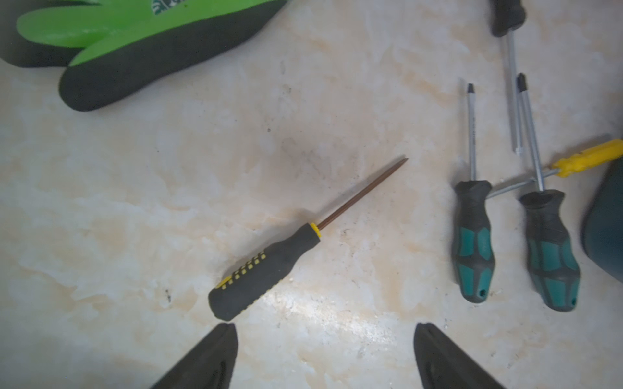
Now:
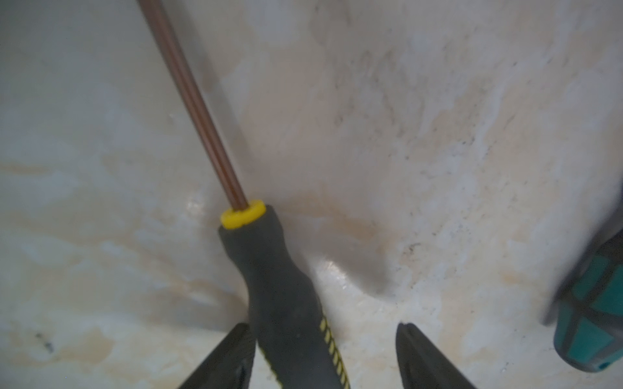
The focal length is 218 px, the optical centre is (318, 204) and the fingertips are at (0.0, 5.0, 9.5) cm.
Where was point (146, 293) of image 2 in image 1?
[216, 264]
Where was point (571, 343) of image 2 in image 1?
[462, 284]
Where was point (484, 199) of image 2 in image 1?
[375, 202]
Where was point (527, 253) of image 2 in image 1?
[415, 230]
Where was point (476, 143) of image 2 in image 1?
[360, 177]
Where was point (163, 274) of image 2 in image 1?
[225, 253]
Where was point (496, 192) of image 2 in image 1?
[380, 198]
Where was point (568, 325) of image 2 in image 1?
[458, 273]
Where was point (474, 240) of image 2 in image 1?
[379, 225]
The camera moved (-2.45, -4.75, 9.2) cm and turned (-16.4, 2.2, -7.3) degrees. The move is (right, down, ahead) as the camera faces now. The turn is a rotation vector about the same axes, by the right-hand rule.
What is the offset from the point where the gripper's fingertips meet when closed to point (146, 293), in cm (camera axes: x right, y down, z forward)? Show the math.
In image 1: (216, 264)
Lens distortion: small
Corrected for the turn = (216, 264) rotated by (16.4, -2.2, 7.3) degrees = (206, 187)
Parallax in y = 187 - 293 = -106 px
Pixels from centre = 187 - 204 = -17 px
Depth = (focal length * move down - pixels from centre * move ahead) / parallax = (218 * (-4.75) - (-17) * 9.2) / (-106) = (-1035.5 - (-156.4)) / (-106) = -879.1 / (-106) = 8.3 cm
Right of the camera ~ -6.6 cm
Down from the camera ~ 3.2 cm
From the fingertips = (right, down, depth) - fingertips = (-6.6, 3.2, 8.3) - (0.0, 5.0, 9.5) = (-6.6, -1.8, -1.2) cm
If I closed now, would that point be between the fingertips? no
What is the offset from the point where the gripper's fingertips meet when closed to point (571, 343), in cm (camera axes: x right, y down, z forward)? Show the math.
In image 1: (462, 284)
Lens distortion: small
Corrected for the turn = (462, 284) rotated by (16.4, -2.2, 7.3) degrees = (435, 233)
Parallax in x = 435 - 571 = -136 px
Pixels from centre = 435 - 318 = 117 px
Depth = (focal length * move right - pixels from centre * move ahead) / parallax = (218 * (-2.45) - 117 * 9.2) / (-136) = (-534.1 - 1076.4) / (-136) = -1610.5 / (-136) = 11.8 cm
Right of the camera ~ 13.8 cm
Down from the camera ~ 7.0 cm
From the fingertips = (right, down, depth) - fingertips = (13.8, 7.0, 11.8) - (0.0, 5.0, 9.5) = (13.8, 2.0, 2.3) cm
If I closed now, would that point be between the fingertips? no
